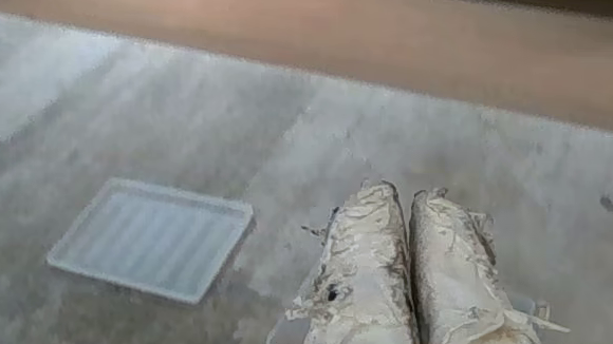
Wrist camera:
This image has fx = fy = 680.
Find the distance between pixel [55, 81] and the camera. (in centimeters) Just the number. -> 143.5
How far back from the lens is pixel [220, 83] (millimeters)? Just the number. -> 1328
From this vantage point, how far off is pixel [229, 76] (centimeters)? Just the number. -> 134.2
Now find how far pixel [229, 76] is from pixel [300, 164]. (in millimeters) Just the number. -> 309
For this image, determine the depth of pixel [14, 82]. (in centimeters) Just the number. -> 146.2
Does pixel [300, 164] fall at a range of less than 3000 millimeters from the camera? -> Yes
